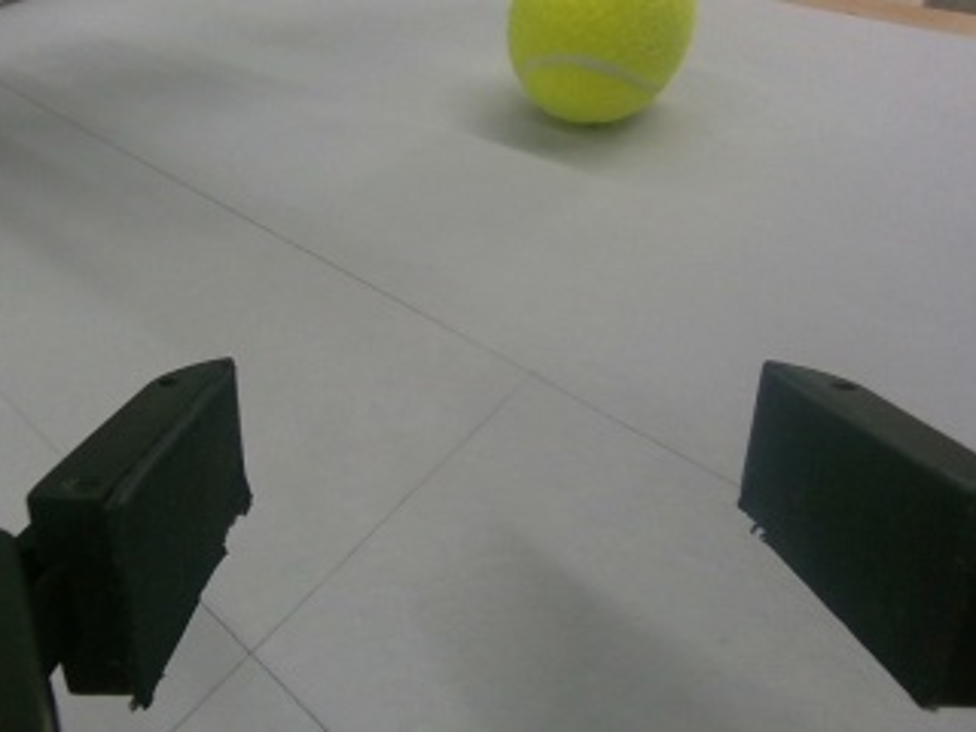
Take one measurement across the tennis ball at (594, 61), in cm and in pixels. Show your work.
Actual size ≈ 5.7 cm
Edge pixels: (513, 61), (678, 61)
Size in pixels = 678 − 513 = 165 px
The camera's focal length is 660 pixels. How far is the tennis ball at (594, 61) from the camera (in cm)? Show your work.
Depth = focal length × actual size / size in pixels = 660 × 5.7 / 165 = 22.8 cm
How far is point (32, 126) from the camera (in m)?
0.277
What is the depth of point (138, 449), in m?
0.072
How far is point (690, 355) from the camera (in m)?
0.174
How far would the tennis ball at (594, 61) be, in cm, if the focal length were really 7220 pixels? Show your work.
Depth = focal length × actual size / size in pixels = 7220 × 5.7 / 165 = 249.4 cm
